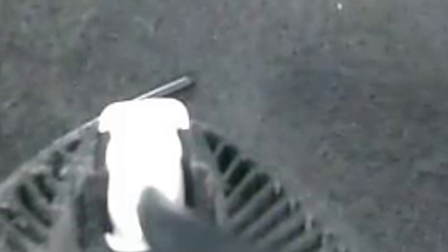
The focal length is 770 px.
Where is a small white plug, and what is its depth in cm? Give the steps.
Position in the image: (143, 166)
Opposite edges: (108, 175), (183, 175)
Apparent size = 183 - 108 = 75 px
True size ≈ 1.2 cm
Distance = focal length * true size / apparent size = 770 * 1.2 / 75 = 12.3 cm
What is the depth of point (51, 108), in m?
0.184
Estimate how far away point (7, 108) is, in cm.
18.4
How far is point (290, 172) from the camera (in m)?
0.178
